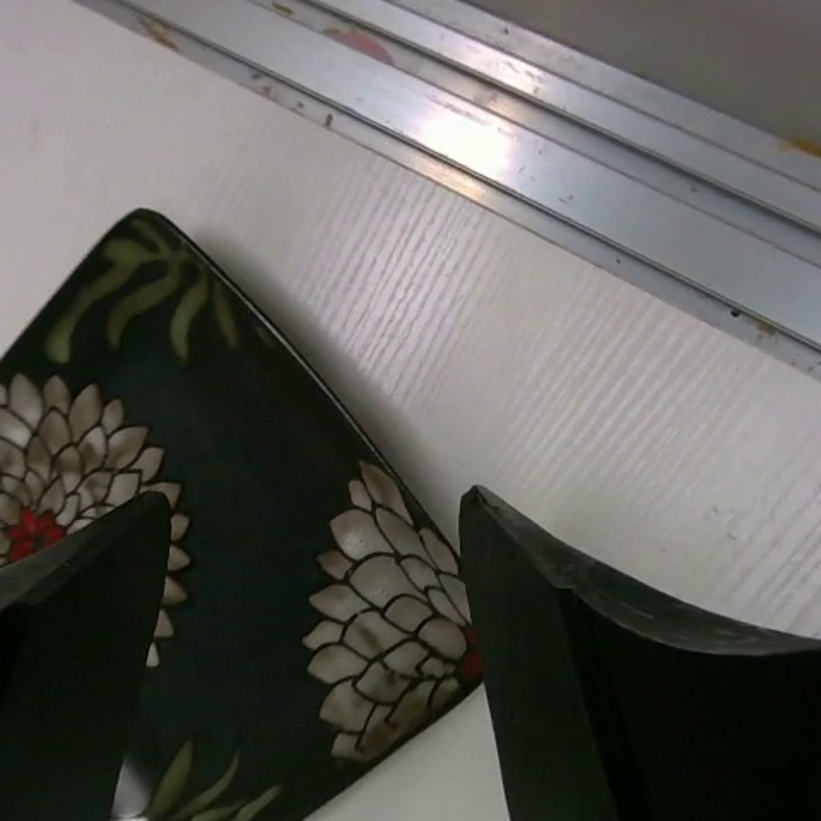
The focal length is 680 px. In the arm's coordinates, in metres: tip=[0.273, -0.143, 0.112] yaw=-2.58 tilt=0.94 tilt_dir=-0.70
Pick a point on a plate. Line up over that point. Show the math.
Plate: pixel (317, 642)
Going straight down, the gripper lands at: (395, 479)
Error right in the picture ≈ -0.032 m
Error up in the picture ≈ -0.056 m
Picture right, in the arm's axes = (cos(yaw), sin(yaw)) = (cos(-2.58), sin(-2.58)) = (-0.846, -0.533)
Picture up, in the arm's axes = (-sin(yaw), cos(yaw)) = (0.533, -0.846)
Move = error right × picture right + error up × picture up = -0.032 × (-0.846, -0.533) + (-0.056) × (0.533, -0.846) = (-0.003, 0.064) m
New position = tip + move = (0.273, -0.143) + (-0.003, 0.064) = (0.270, -0.079) m
Distance to move = √((-0.003)² + 0.064²) = 0.064 m
Lined up before moving (within 0.02 m)? 0.064 ≥ 0.02, so no
